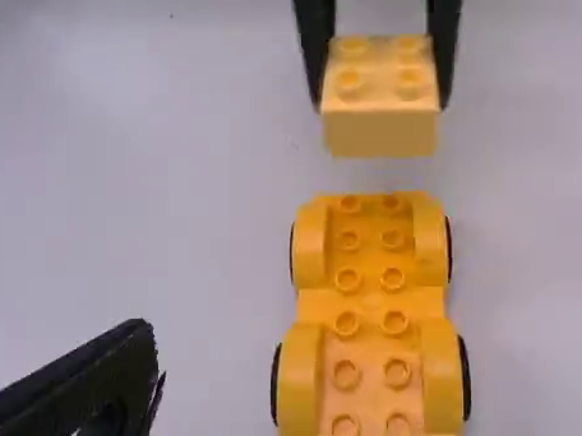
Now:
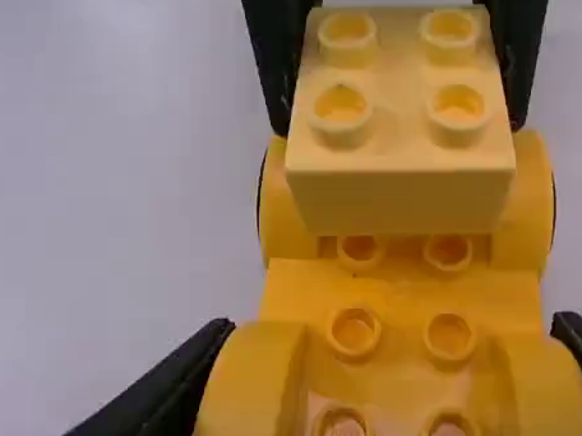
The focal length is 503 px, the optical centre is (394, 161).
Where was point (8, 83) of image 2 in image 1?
[76, 184]
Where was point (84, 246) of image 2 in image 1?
[142, 288]
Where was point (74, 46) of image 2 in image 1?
[115, 153]
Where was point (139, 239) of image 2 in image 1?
[174, 281]
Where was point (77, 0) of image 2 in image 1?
[111, 116]
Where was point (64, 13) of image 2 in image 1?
[104, 127]
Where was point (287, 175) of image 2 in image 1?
moved
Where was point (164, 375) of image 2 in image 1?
on the gripper
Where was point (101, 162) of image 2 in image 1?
[144, 234]
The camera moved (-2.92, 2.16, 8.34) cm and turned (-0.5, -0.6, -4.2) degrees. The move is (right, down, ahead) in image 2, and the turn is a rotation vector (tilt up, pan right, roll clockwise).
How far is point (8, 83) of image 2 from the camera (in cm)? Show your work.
Match in image 1: (76, 184)
Lens distortion: too large to triangulate
Depth ≈ 15.2 cm
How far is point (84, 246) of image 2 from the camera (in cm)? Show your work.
Match in image 1: (142, 288)
Lens distortion: small
With the camera's turn undone = (142, 288) rotated by (0.5, 0.6, 4.2) degrees = (141, 264)
Shift in x = 141 - 84 = 57 px
Pixels from centre = 141 - 394 = -253 px
Depth = (focal length * move right - pixels from centre * move ahead) / shift = (503 * (-2.92) - (-253) * 8.34) / 57 = (-1468.76 - (-2110.02)) / 57 = 641.26 / 57 = 11.3 cm
